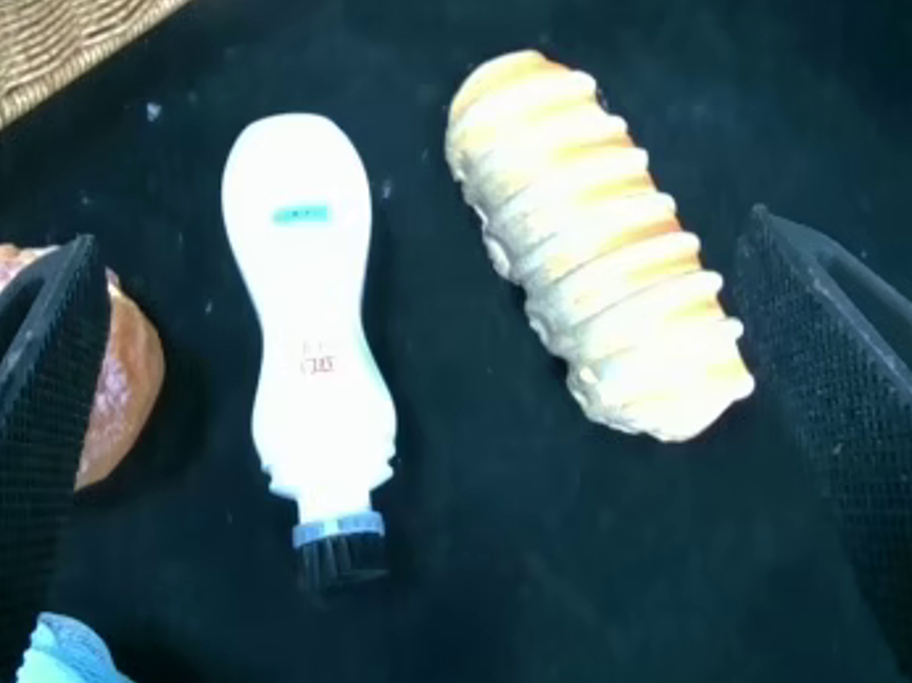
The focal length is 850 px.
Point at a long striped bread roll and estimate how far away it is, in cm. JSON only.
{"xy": [589, 243], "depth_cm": 27.6}
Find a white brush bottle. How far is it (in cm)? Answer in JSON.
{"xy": [296, 183], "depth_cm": 27.3}
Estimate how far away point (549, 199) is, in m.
0.282
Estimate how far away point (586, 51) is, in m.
0.351
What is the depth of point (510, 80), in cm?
30.3
